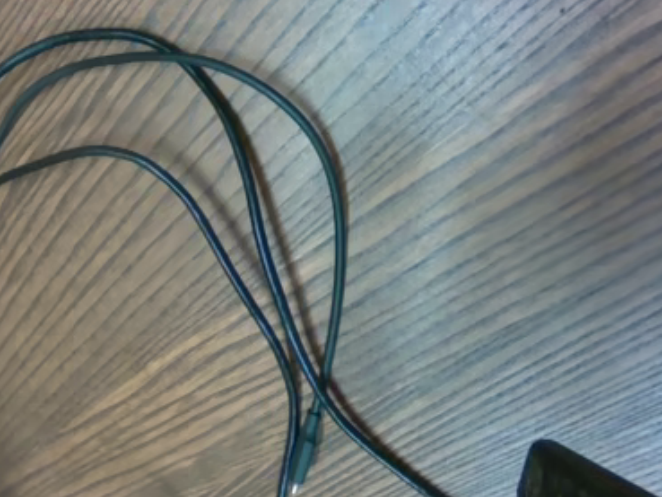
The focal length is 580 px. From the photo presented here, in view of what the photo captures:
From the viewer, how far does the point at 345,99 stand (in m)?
0.227

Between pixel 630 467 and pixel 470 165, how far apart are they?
0.130 meters

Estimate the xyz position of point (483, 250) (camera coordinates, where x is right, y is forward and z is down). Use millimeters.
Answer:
(56, 231, 1)

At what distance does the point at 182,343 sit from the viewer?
0.909ft

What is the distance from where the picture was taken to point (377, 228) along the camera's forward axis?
23.8cm

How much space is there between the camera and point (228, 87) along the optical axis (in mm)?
237

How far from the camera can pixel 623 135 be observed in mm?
209

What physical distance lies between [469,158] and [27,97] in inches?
8.01

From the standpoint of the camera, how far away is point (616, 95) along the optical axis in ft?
0.676

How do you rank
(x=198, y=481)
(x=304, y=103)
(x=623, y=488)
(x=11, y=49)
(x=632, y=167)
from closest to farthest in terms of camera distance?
(x=623, y=488) < (x=632, y=167) < (x=304, y=103) < (x=11, y=49) < (x=198, y=481)

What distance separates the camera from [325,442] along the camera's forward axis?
0.272 meters

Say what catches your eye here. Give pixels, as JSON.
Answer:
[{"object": "cables", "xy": [336, 275]}]

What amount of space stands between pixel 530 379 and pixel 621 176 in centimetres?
8.2

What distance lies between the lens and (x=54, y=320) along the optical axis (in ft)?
0.969

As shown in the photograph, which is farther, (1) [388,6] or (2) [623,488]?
(1) [388,6]

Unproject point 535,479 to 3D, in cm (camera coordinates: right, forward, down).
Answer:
(3.2, 9.7, 3.7)

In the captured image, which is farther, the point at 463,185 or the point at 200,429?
the point at 200,429

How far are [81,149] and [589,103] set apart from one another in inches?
8.25
